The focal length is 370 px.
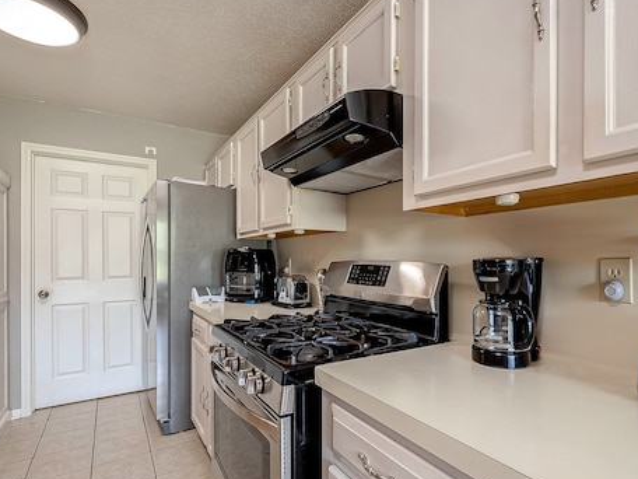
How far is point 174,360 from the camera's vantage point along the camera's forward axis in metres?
2.47

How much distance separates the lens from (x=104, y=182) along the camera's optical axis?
3302 mm

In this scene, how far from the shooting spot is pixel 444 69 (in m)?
1.07

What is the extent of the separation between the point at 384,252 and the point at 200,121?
2332 millimetres

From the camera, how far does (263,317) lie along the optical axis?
6.53 feet

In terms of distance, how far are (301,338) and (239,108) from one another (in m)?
2.27

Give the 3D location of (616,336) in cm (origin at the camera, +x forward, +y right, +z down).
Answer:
(93, 80, 26)

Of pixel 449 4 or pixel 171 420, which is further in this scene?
pixel 171 420

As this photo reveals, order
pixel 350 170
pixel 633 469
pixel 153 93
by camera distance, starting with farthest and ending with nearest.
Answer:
pixel 153 93
pixel 350 170
pixel 633 469

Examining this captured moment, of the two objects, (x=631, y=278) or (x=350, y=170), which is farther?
(x=350, y=170)

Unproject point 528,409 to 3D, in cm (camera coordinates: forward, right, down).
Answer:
(71, 43, 35)

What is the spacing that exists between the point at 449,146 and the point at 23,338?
3.41 m

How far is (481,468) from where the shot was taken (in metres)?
0.54

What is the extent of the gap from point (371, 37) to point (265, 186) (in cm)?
111

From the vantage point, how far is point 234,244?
2.80m

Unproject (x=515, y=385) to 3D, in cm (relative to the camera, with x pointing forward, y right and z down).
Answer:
(85, 48, 36)

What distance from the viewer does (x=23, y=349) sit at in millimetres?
2905

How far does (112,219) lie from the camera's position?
3.32 metres

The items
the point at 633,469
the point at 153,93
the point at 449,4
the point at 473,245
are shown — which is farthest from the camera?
the point at 153,93

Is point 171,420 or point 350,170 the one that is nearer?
point 350,170

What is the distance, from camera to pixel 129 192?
3381mm

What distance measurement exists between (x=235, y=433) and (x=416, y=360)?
0.74 metres

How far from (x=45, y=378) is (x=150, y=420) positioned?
1.01 m
